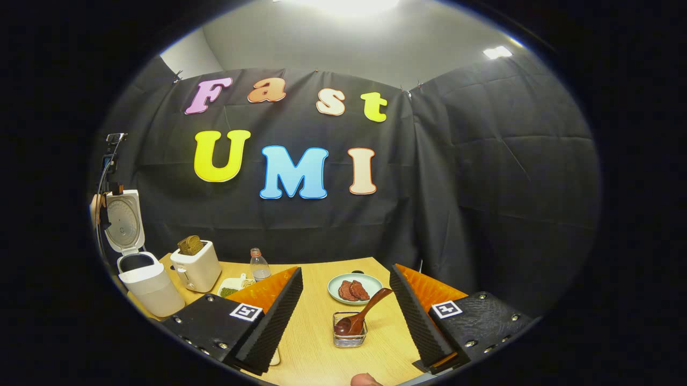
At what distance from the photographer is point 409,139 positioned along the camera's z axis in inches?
40.43

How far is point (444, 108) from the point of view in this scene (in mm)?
852

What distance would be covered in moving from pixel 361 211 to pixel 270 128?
28.50 inches

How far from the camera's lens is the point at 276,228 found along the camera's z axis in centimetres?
81.3

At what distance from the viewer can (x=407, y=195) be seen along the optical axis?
974mm

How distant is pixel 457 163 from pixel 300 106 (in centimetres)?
97.1

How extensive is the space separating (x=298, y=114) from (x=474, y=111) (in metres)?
1.043

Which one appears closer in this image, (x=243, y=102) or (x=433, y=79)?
(x=243, y=102)

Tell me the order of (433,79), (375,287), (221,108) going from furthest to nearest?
(433,79), (221,108), (375,287)

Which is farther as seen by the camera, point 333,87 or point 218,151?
point 333,87

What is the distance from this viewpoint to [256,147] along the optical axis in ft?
2.537

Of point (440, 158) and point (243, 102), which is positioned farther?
point (440, 158)

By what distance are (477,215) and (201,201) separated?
1428 mm

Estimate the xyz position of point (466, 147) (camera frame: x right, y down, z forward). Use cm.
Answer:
(68.0, -31.3, 75.1)

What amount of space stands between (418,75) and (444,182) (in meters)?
1.723

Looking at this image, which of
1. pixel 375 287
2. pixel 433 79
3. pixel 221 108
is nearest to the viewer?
pixel 375 287

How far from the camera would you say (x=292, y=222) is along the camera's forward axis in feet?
2.762

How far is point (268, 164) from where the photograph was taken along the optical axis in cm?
80.1

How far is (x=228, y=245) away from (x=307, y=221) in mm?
470

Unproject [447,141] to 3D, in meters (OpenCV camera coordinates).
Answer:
(0.617, -0.373, 0.856)

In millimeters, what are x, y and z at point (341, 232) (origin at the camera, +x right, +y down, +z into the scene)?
(-22, 225, 910)

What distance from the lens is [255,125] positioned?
2.491 feet

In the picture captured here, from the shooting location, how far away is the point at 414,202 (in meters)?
0.948
